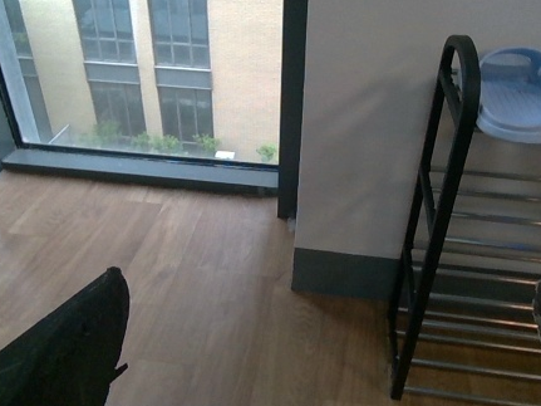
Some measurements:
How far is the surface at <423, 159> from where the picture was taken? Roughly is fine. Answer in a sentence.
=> I'd estimate 0.7 m.
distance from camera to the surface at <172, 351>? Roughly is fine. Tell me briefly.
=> Somewhere near 0.9 m.
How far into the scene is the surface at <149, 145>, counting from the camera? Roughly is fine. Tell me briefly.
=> Somewhere near 1.4 m.
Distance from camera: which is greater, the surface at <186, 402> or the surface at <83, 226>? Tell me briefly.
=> The surface at <83, 226>.
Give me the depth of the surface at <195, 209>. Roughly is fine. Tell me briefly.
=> Roughly 1.3 m.
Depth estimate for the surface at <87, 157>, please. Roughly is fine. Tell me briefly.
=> 1.4 m, roughly.
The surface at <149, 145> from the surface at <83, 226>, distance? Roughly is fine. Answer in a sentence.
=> I get 0.3 m.
